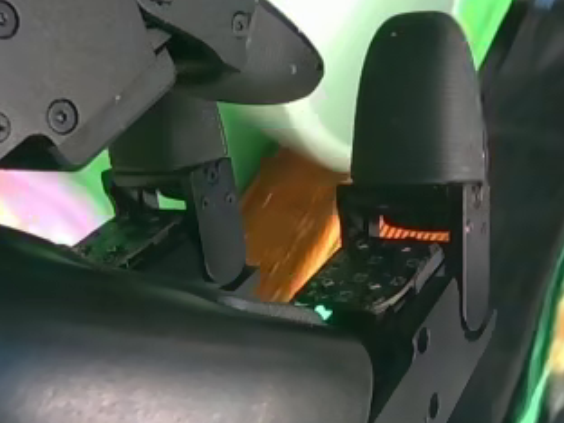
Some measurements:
1. How far do you reckon the surface at [159, 366] is from the surface at [460, 347], in m?
0.084 m
2. If I drew a straight line from the surface at [320, 169] to the surface at [257, 172], how long would it be, in m?
0.053 m
3. depth of the surface at [320, 169]
Measure in m.
0.399 m
4. How far is the surface at [257, 172] from where the picture was taken, in m?
0.437 m
5. Estimate depth: the surface at [259, 259]. Measure in m.
0.380 m
6. i need the depth for the surface at [206, 358]
Measure in m.
0.081 m
7. how far away is the surface at [159, 366] from the camera in this shot
Measure in m.
0.077 m
